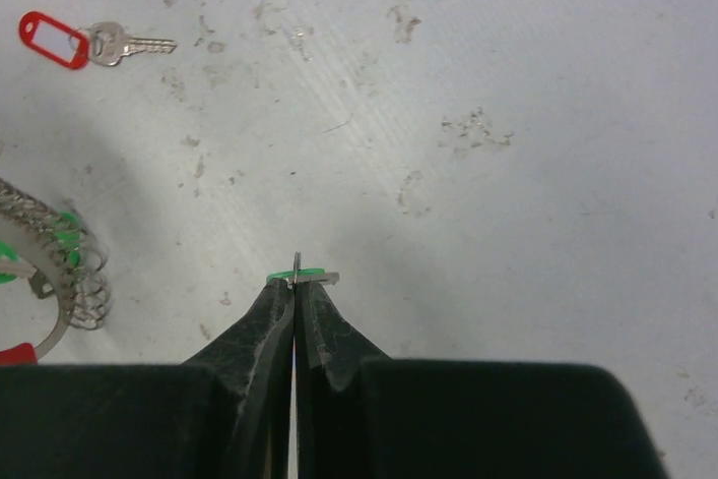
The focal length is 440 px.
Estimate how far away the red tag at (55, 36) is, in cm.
26.2
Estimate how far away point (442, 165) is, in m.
0.242
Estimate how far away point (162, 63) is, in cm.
25.7
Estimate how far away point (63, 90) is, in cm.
26.7
